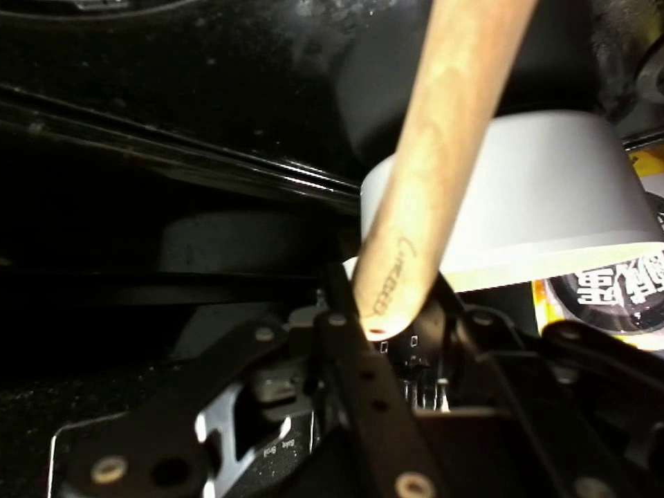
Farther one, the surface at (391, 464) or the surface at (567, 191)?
the surface at (567, 191)
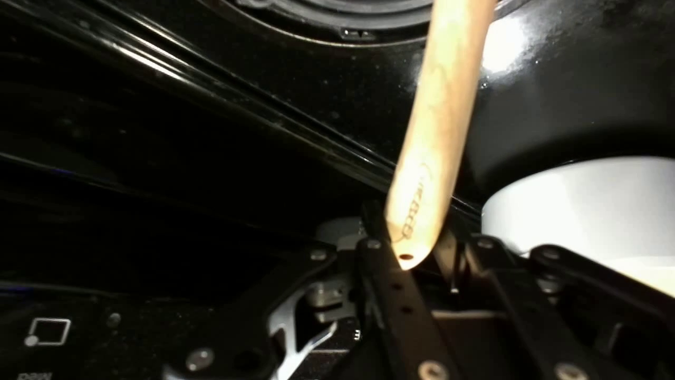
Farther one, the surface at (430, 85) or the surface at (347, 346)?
the surface at (347, 346)
